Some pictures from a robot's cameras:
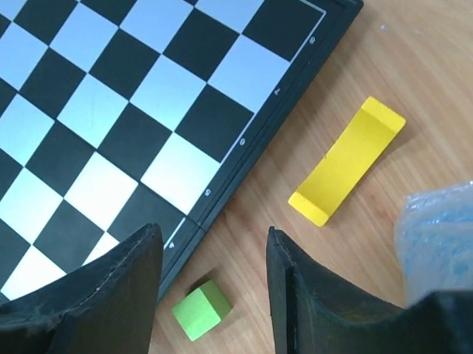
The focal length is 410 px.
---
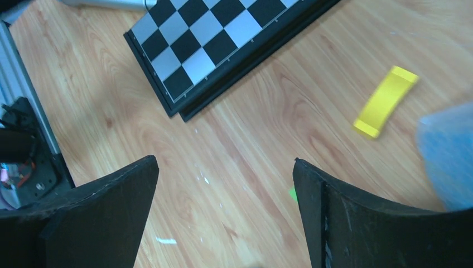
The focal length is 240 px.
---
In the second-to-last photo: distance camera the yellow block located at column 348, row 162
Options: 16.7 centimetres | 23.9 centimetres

23.9 centimetres

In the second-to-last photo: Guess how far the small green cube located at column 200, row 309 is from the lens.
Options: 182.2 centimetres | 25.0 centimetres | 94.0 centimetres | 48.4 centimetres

25.0 centimetres

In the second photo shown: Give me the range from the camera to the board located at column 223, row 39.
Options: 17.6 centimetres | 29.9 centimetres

29.9 centimetres

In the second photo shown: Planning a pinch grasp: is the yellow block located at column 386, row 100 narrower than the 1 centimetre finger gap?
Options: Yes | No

No

